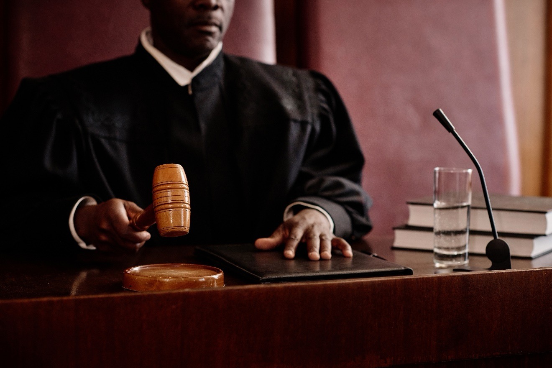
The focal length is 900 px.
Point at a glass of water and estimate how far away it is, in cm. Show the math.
Pixel: (451, 215)
Edge pixels: (450, 266), (452, 168)
Apparent size = sqrt((452 - 450)^2 + (266 - 168)^2) = 98 px
Physical size: about 13.3 cm
Distance = focal length * physical size / apparent size = 900 * 13.3 / 98 = 122.1 cm
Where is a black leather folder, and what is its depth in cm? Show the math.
Pixel: (297, 265)
Edge pixels: (195, 252), (412, 272)
Apparent size = sqrt((412 - 195)^2 + (272 - 252)^2) = 218 px
Physical size: about 26.5 cm
Distance = focal length * physical size / apparent size = 900 * 26.5 / 218 = 109.4 cm
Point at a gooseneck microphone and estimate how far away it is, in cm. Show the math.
Pixel: (495, 244)
Edge pixels: (440, 108), (506, 269)
Apparent size = sqrt((506 - 440)^2 + (269 - 108)^2) = 174 px
Physical size: about 22.2 cm
Distance = focal length * physical size / apparent size = 900 * 22.2 / 174 = 114.8 cm
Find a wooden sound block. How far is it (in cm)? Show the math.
Pixel: (171, 276)
Edge pixels: (122, 279), (223, 275)
Apparent size = sqrt((223 - 122)^2 + (279 - 275)^2) = 101 px
Physical size: about 11.2 cm
Distance = focal length * physical size / apparent size = 900 * 11.2 / 101 = 99.8 cm
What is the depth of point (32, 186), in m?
1.455
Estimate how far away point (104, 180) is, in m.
1.546
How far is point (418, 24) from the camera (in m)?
1.983
